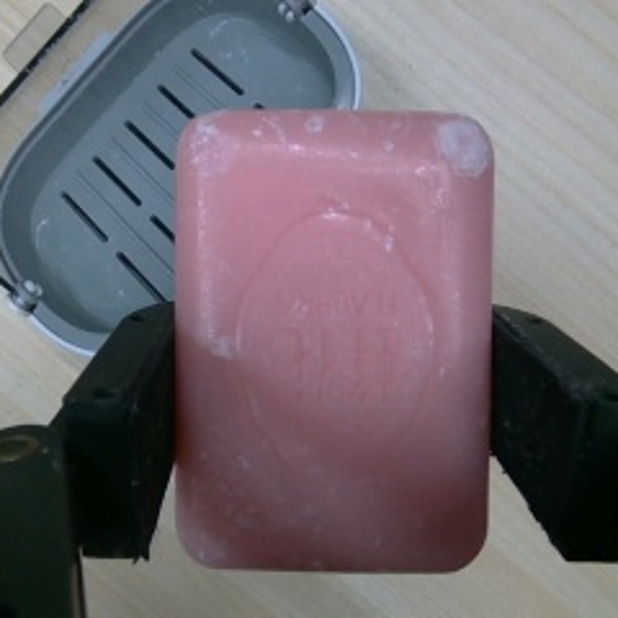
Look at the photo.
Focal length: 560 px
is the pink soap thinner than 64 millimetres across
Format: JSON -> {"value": true}
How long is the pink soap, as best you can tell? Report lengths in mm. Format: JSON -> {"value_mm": 71}
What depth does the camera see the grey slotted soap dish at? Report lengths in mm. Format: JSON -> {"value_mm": 195}
